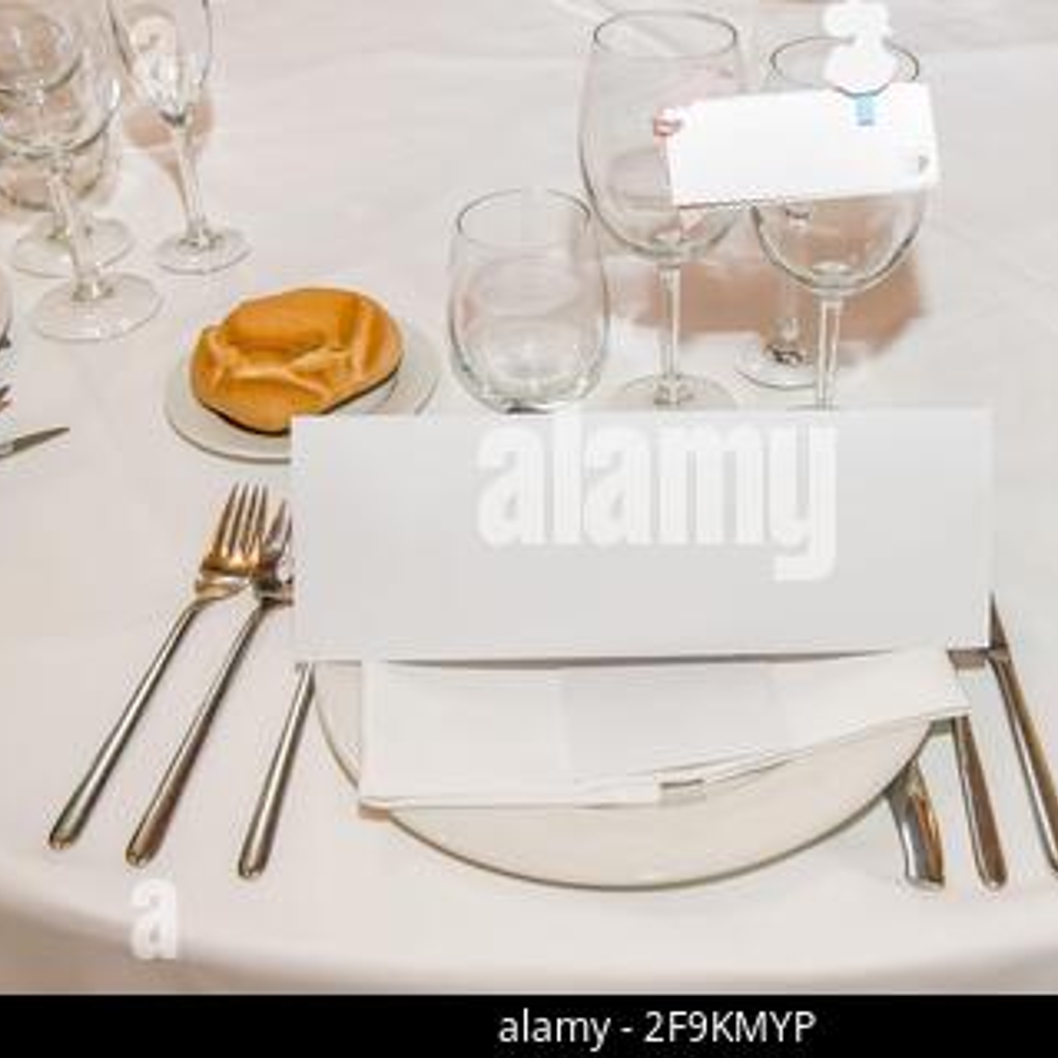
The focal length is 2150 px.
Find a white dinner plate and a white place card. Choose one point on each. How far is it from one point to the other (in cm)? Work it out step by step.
White dinner plate: at (641, 830), depth ≈ 81.9 cm
White place card: at (638, 535), depth ≈ 86.8 cm
Offset across the image ≈ 11.2 cm
Depth offset = 86.8 - 81.9 = 4.9 cm
Total distance = √(offset across the image² + depth offset²) = √(11.2² + 4.9²) = 12.2 cm
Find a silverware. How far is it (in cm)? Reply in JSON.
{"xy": [203, 721], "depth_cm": 88.5}
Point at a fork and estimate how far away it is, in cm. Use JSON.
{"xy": [207, 592], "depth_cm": 95.7}
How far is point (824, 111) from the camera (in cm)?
93.6
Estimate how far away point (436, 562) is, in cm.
86.8
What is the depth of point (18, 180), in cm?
128.7
